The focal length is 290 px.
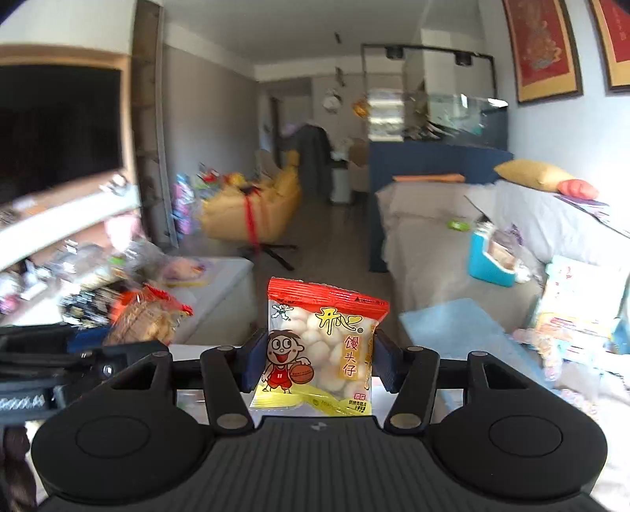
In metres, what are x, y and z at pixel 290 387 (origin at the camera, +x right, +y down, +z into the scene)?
(-0.012, 0.050, 0.113)

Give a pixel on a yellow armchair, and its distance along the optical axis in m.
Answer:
(274, 213), 1.880 m

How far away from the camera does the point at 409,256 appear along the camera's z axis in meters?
1.14

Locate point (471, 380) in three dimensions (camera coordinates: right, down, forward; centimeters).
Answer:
(4.3, 3.2, 7.0)

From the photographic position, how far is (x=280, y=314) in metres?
0.13

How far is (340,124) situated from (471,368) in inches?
214.53

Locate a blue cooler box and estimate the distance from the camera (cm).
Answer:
(492, 260), 81.3 cm

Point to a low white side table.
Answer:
(221, 284)

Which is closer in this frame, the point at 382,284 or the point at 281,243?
the point at 382,284

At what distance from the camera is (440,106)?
1.64 metres

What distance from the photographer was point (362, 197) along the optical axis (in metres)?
3.60

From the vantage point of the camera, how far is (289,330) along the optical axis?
0.12 metres

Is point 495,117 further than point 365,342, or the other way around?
point 495,117

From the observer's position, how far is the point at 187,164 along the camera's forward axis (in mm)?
3112

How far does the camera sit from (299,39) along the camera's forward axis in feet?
11.38

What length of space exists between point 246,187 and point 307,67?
4079 mm

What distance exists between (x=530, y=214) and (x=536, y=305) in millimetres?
600

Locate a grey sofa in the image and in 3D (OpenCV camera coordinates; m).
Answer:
[433,244], at (0.486, -0.090, 1.186)

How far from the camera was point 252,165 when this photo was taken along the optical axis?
181.75 inches

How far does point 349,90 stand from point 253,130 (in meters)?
1.85

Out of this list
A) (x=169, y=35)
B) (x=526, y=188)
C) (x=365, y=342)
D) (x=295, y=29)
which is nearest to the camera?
(x=365, y=342)
